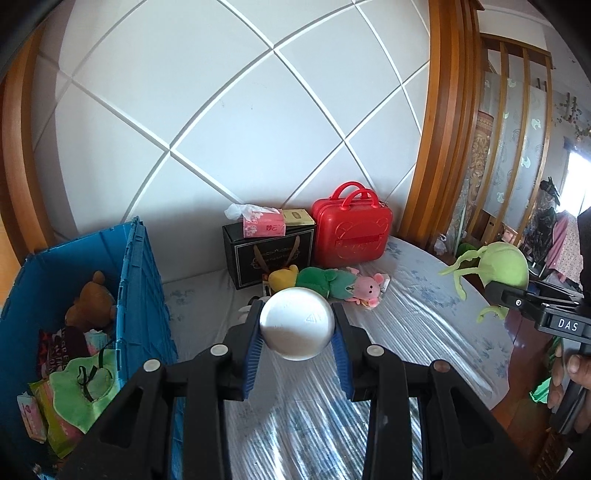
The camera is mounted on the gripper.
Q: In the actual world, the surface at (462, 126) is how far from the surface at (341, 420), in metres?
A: approx. 1.322 metres
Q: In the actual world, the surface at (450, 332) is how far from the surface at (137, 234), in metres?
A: approx. 0.923 metres
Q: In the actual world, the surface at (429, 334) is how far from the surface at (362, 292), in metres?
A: approx. 0.271 metres
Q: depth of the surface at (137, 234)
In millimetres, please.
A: approx. 413 millimetres
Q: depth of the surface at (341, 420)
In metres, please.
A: approx. 0.391 metres
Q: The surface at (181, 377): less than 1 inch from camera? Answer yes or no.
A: no
